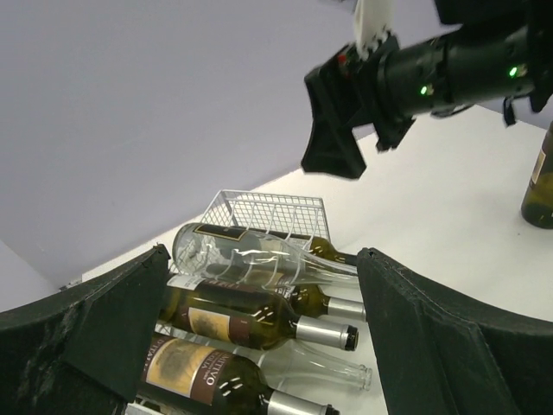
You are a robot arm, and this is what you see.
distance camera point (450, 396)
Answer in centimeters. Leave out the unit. 7.3
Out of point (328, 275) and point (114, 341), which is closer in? point (114, 341)
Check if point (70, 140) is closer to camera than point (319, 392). no
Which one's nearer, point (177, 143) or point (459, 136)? point (177, 143)
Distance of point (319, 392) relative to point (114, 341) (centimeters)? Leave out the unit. 45.6
